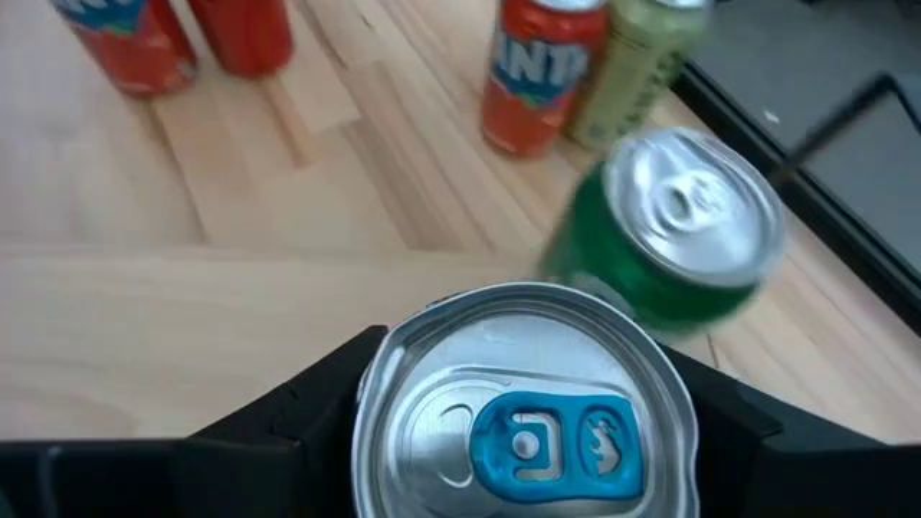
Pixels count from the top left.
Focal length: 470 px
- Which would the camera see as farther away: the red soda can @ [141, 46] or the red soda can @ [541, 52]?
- Probably the red soda can @ [141, 46].
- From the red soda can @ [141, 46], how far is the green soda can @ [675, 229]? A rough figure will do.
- It comes to 36 cm.
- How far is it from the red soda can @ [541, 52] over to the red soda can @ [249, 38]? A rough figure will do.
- My estimate is 21 cm.
